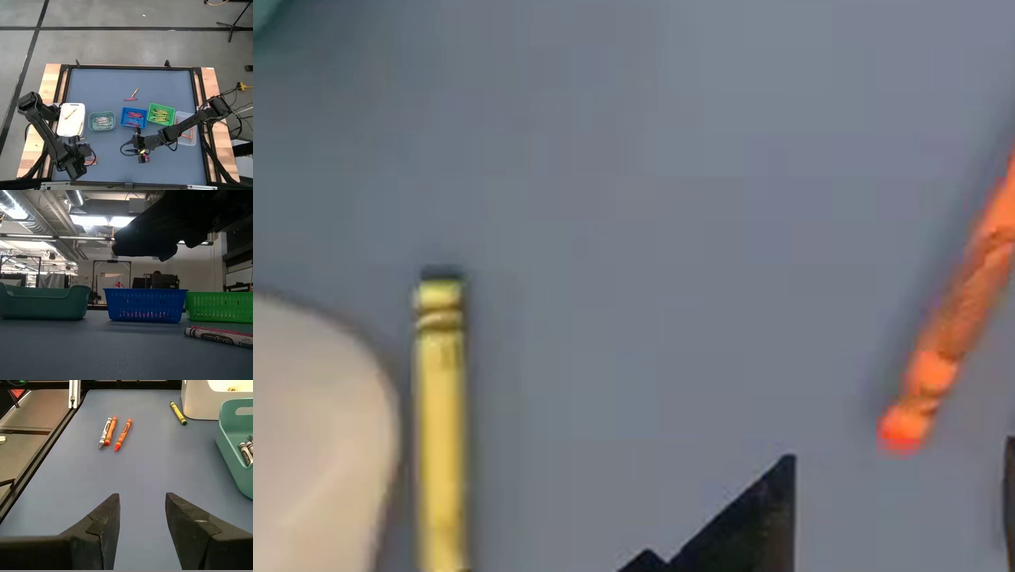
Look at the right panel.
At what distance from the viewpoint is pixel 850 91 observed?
0.176 m

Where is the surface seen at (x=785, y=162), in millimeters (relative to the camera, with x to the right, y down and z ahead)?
(31, -26, 181)

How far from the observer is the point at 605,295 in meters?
0.193

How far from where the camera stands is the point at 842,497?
0.609 feet

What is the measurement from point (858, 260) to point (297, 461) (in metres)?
0.116

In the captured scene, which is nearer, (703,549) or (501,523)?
(703,549)

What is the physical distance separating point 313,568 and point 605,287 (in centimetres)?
8.0

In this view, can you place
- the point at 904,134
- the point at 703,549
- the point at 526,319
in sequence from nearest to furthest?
the point at 703,549, the point at 904,134, the point at 526,319

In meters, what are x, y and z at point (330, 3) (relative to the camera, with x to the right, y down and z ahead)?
(-0.062, -0.058, 0.200)

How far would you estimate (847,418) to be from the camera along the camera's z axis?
0.183m

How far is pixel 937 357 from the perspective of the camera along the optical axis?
0.173 metres

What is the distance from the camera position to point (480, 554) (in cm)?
20.8

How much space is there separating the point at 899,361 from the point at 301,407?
0.119 meters

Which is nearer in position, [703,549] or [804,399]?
[703,549]

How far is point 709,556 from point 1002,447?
0.417ft

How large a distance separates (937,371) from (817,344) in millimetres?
26

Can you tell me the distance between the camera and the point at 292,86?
205mm

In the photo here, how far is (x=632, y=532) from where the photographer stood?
0.198 metres

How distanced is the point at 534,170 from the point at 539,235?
1.4 cm

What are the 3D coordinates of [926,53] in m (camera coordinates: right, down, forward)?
(0.058, -0.047, 0.171)

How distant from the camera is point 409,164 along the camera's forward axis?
0.200 meters

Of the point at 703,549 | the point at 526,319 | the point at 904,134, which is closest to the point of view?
the point at 703,549

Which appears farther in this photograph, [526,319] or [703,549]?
[526,319]
